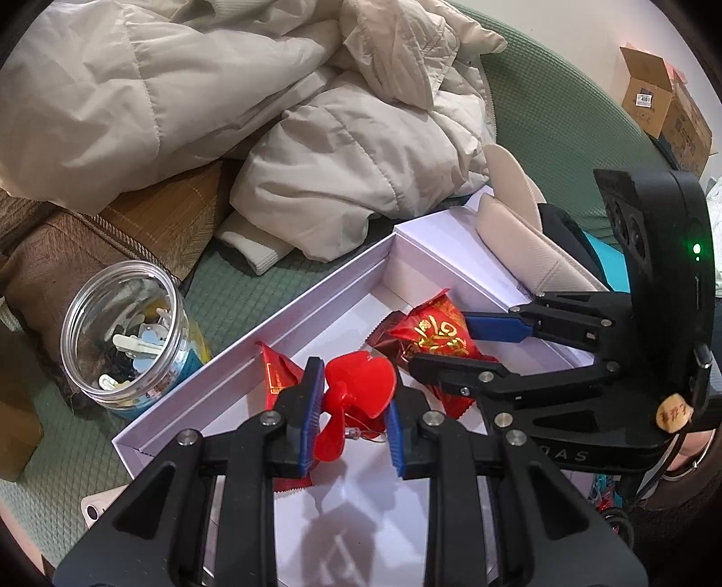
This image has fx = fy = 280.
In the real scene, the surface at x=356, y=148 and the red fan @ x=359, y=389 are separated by 7.8 inches, point to point.
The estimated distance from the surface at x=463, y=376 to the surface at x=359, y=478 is 3.5 inches.
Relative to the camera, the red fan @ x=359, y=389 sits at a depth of 4.0 inches.
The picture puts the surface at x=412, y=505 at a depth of 5.1 inches.
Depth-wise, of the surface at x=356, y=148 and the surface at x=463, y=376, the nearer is the surface at x=463, y=376.
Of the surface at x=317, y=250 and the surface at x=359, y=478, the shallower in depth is the surface at x=359, y=478.
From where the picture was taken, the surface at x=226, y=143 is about 7.0 inches away.
